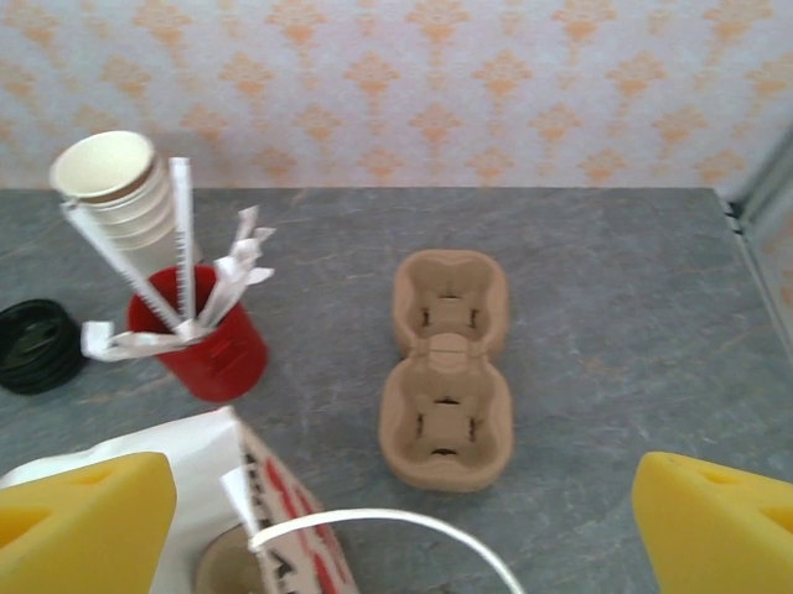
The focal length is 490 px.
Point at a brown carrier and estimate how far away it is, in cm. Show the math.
Pixel: (446, 371)
Opposite edges: (446, 250), (446, 490)
Size in the image = 490 - 250 = 240 px
Actual size ~ 21.7 cm
Depth = focal length * actual size / size in the image = 490 * 21.7 / 240 = 44.3 cm
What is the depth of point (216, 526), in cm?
36.5
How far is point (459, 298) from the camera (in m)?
0.488
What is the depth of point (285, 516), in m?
0.229
